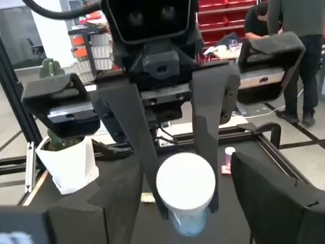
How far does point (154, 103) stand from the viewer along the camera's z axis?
164 mm

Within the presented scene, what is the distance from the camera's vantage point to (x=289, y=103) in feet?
7.926

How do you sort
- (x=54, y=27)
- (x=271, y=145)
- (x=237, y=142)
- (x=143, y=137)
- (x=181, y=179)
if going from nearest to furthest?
(x=181, y=179) → (x=143, y=137) → (x=271, y=145) → (x=237, y=142) → (x=54, y=27)

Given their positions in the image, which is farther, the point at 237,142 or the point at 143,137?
the point at 237,142

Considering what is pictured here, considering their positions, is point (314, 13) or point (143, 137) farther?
point (314, 13)

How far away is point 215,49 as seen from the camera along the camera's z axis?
265.9 centimetres

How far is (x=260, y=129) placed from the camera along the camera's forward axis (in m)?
0.731

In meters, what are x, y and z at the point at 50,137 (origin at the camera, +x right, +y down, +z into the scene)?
(-0.294, 0.042, 0.576)

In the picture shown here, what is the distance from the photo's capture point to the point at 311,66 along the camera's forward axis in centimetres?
199.8

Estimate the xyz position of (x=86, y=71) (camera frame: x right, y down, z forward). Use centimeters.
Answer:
(-90.1, -59.6, 260.3)

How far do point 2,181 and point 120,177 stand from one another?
2.635m

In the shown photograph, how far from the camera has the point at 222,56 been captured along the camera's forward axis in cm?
250.5

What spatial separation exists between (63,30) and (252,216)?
17.899ft

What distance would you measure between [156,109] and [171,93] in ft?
0.078

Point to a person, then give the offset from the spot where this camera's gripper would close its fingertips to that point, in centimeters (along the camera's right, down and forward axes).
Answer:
[305,19], offset (115.8, -86.1, 166.1)

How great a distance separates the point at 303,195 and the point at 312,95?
2604 mm

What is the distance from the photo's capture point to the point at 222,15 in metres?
3.884

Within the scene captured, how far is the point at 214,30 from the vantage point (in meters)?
3.907
